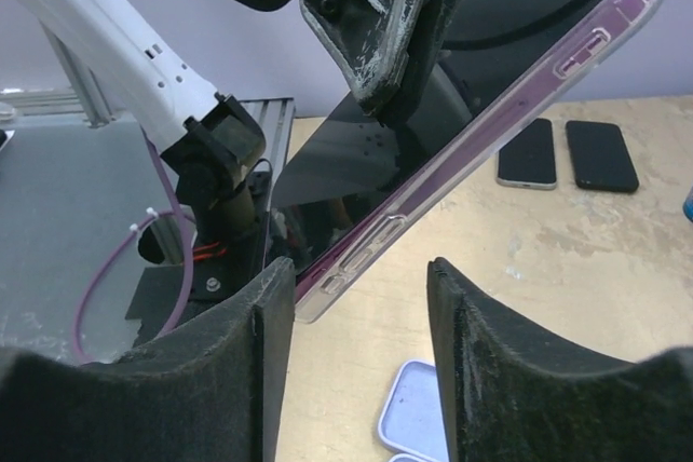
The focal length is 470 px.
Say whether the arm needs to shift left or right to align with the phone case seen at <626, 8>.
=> right
